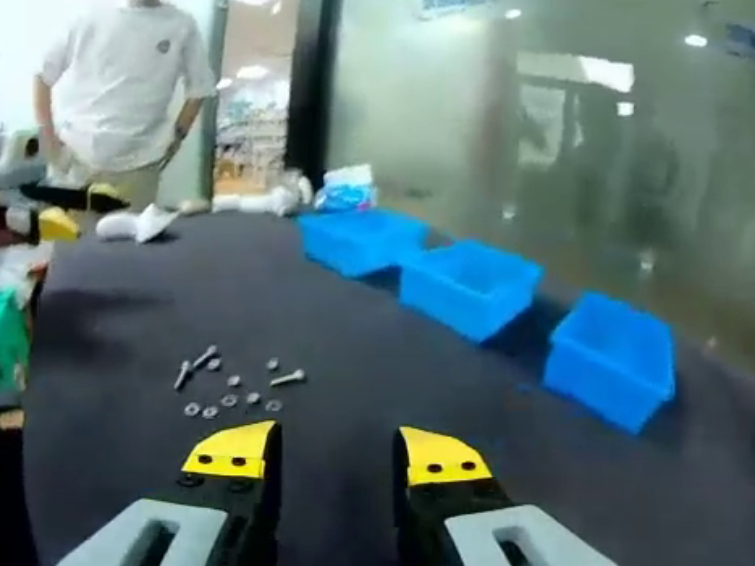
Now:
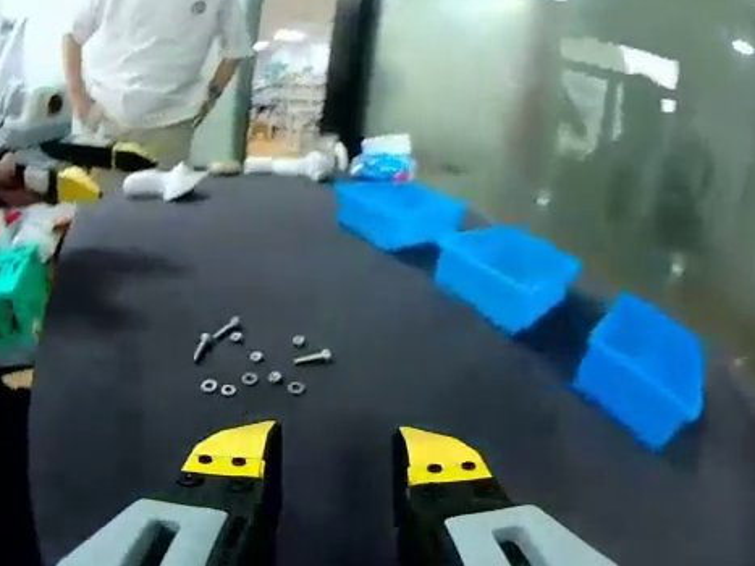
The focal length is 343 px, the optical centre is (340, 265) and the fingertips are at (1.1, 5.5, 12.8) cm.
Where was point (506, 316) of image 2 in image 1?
[472, 325]
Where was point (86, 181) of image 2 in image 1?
[65, 221]
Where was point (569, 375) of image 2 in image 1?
[540, 375]
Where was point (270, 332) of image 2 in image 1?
[246, 358]
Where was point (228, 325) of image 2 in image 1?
[207, 354]
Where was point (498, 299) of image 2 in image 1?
[463, 311]
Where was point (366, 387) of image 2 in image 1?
[340, 401]
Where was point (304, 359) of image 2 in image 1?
[279, 381]
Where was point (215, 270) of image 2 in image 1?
[193, 303]
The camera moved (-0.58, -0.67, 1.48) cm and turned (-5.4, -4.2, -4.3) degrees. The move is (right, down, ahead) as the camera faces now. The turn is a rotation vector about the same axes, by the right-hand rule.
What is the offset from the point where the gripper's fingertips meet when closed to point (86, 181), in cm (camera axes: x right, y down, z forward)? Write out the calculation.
Match in image 1: (65, 221)
Lens distortion: too large to triangulate
Depth by eye ~ 21.3 cm
Right of the camera ~ -20.3 cm
Down from the camera ~ -6.7 cm
Offset = (right, down, depth) - fingertips = (-20.3, -6.7, 21.3) - (1.1, 5.5, 12.8) = (-21.4, -12.2, 8.5) cm
Between the fingers? no
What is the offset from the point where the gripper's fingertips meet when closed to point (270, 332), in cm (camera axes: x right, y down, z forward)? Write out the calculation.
Match in image 1: (246, 358)
Lens distortion: too large to triangulate
Depth by eye ~ 25.1 cm
Right of the camera = (x - centre x) * depth / focal length = (270 - 340) * 25.1 / 343 = -5.1 cm
Down from the camera = (y - centre y) * depth / focal length = (332 - 265) * 25.1 / 343 = 4.9 cm
Offset = (right, down, depth) - fingertips = (-5.1, 4.9, 25.1) - (1.1, 5.5, 12.8) = (-6.2, -0.6, 12.3) cm
Between the fingers? no
